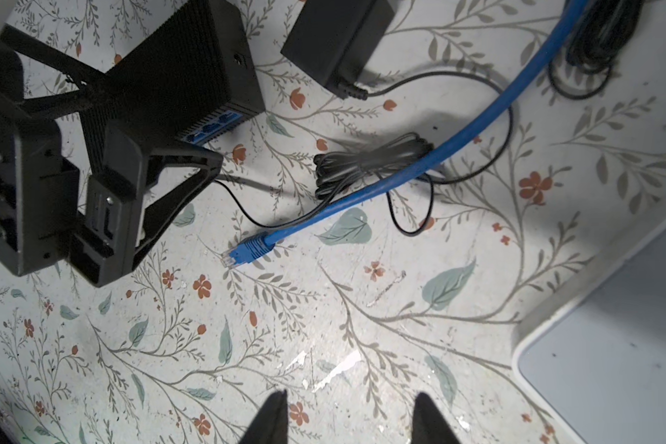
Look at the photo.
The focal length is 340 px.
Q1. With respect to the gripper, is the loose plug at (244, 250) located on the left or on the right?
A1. I'm going with left.

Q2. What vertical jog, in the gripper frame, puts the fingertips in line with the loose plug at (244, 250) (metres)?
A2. Move the gripper 0.02 m down.

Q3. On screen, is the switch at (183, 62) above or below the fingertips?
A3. In the image, the switch at (183, 62) is above the fingertips.

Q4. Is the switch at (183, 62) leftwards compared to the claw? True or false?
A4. true

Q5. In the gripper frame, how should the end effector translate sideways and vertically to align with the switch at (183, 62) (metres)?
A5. Shift 0.09 m left and 0.08 m up.

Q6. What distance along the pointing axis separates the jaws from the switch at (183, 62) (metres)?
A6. 0.15 m forward.

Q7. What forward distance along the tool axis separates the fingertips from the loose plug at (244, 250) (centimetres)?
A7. Approx. 12 cm.

